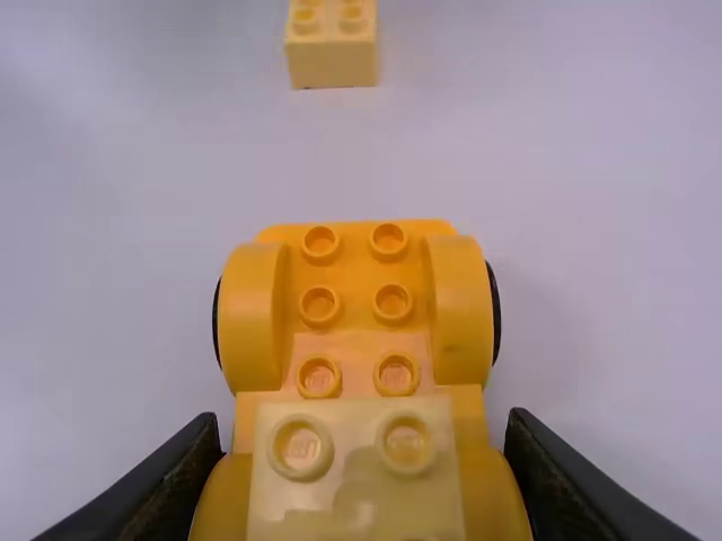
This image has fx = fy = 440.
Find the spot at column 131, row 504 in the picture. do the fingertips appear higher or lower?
Higher.

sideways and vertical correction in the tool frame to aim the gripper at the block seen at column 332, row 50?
Left by 1.1 cm / up by 7.6 cm.

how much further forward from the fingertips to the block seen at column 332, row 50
~9.7 cm.

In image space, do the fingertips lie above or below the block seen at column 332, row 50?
Below.

